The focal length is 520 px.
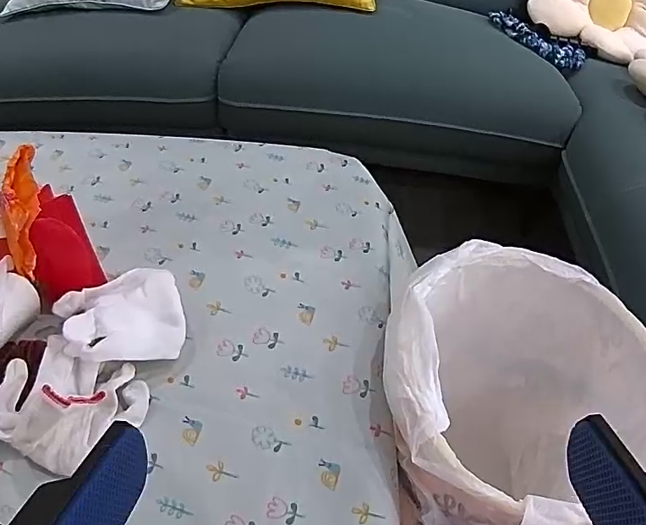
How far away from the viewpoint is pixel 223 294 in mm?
427

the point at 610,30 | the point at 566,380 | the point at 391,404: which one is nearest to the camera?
the point at 391,404

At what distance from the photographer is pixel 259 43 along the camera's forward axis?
93.5cm

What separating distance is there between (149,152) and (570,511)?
534mm

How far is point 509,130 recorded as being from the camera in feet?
3.07

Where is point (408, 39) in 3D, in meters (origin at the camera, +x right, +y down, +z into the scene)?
(0.163, -0.440, 0.959)

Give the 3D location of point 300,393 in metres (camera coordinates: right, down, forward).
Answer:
(-0.017, 0.094, 0.368)

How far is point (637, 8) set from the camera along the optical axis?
1.17m

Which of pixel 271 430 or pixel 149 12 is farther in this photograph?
pixel 149 12

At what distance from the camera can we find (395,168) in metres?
1.34

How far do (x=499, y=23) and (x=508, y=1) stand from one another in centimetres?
21.6

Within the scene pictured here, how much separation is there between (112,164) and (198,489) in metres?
0.38

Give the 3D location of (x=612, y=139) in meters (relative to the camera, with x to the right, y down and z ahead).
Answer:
(0.524, -0.231, 0.836)

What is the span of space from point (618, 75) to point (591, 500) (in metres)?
1.22

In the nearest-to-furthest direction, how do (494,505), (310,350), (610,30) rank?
(494,505), (310,350), (610,30)

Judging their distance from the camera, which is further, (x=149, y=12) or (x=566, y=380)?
(x=149, y=12)

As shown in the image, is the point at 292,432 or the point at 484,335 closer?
the point at 292,432

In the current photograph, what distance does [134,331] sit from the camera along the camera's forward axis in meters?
0.36

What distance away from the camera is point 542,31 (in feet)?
3.83

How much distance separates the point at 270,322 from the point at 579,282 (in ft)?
0.92

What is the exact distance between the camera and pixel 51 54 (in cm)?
89.6

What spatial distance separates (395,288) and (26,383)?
0.32m

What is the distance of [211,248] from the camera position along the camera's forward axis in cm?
46.4
